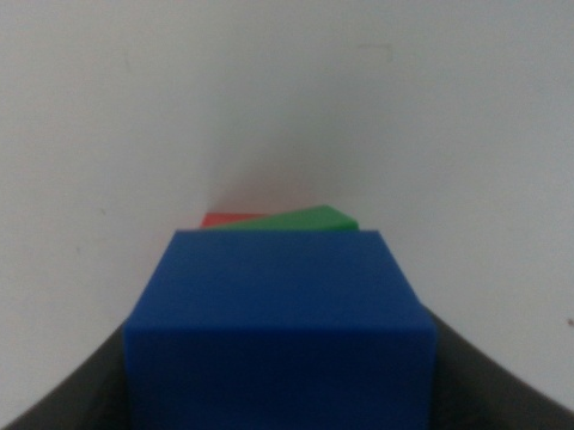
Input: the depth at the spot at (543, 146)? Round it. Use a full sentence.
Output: The depth of the spot at (543, 146) is 25 centimetres.
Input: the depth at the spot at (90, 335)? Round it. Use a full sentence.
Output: The depth of the spot at (90, 335) is 24 centimetres.
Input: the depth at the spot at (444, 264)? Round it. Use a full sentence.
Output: The depth of the spot at (444, 264) is 25 centimetres.
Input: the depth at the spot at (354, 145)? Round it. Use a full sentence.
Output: The depth of the spot at (354, 145) is 25 centimetres.
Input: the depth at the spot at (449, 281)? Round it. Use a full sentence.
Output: The depth of the spot at (449, 281) is 25 centimetres.
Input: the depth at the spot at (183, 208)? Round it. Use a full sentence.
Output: The depth of the spot at (183, 208) is 24 centimetres.
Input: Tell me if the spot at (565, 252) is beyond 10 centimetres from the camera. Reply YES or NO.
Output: YES
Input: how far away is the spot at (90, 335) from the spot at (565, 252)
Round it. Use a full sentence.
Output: The straight-line distance between the spot at (565, 252) and the spot at (90, 335) is 22 centimetres.
